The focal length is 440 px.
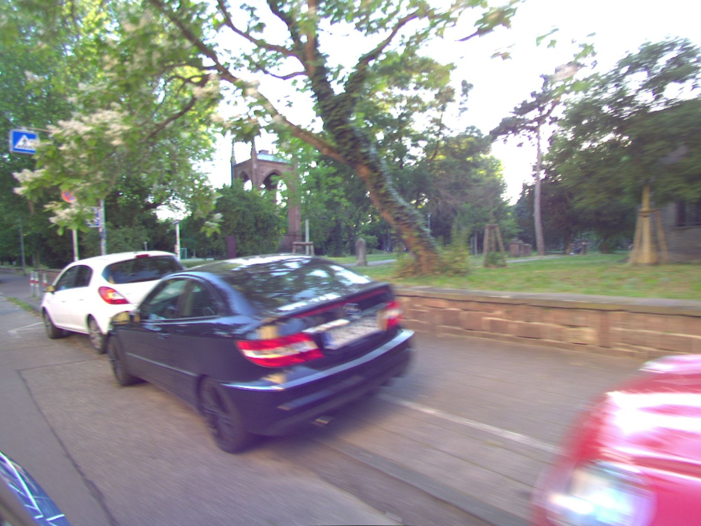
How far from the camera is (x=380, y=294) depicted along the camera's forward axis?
3.51 m

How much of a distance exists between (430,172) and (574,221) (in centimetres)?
2080

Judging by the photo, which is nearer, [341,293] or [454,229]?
[341,293]

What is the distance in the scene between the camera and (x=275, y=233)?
35277 millimetres

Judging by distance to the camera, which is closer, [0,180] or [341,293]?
[341,293]

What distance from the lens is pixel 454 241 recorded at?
1096 cm

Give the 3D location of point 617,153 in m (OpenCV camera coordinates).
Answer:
(8.05, -3.20, 12.89)

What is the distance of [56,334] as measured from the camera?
850cm

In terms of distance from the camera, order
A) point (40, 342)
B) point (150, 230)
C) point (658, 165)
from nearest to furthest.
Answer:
point (40, 342) → point (658, 165) → point (150, 230)

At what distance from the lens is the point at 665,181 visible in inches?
556

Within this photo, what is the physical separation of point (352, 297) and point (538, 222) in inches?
1672

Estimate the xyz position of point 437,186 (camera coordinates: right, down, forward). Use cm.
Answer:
(663, -564, 3270)

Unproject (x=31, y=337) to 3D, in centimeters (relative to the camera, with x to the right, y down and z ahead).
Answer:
(-645, 147, 912)

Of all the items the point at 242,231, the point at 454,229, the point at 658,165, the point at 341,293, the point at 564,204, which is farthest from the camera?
the point at 564,204

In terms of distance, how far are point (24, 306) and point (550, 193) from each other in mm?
40875

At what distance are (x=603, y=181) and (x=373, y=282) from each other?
1248 centimetres

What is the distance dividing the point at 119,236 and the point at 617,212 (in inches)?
1536

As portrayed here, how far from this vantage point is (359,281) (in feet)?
12.5

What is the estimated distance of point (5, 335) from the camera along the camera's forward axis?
9.22 metres

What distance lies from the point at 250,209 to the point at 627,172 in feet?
85.8

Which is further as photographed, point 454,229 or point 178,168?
point 178,168

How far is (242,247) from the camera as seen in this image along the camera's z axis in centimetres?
3342

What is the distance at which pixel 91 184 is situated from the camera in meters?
10.7
